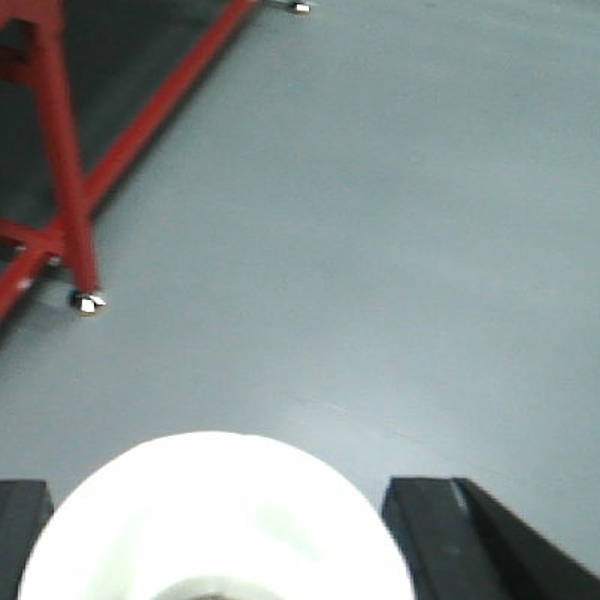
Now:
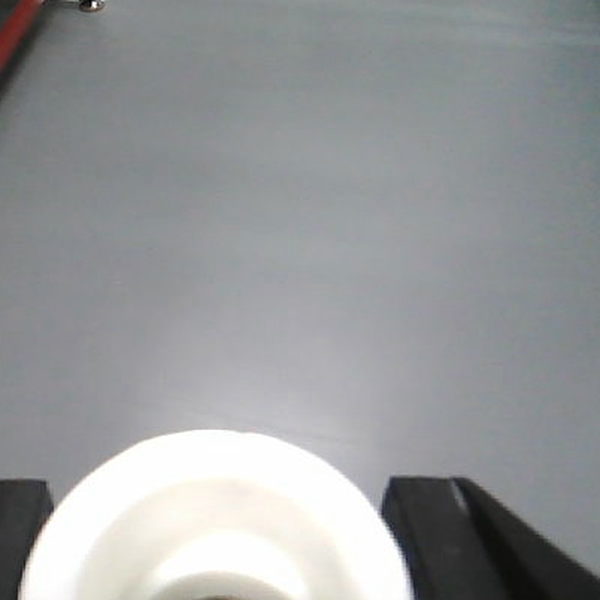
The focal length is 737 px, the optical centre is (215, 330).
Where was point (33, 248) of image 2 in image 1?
[222, 234]
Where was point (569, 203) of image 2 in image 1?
out of view
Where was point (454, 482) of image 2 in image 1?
on the gripper
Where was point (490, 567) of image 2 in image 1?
on the gripper
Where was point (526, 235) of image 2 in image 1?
out of view
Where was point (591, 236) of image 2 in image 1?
out of view
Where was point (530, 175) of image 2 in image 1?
out of view
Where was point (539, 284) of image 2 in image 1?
out of view
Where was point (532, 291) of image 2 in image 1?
out of view
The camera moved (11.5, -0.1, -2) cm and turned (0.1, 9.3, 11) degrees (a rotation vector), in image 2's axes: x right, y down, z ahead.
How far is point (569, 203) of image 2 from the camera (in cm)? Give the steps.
Same point in image 1: out of view, so can't triangulate
Estimated depth ≈ 170.6 cm
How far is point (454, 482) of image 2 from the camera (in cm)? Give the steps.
Same point in image 1: it moves with the camera, so can't triangulate
Estimated depth ≈ 11.6 cm
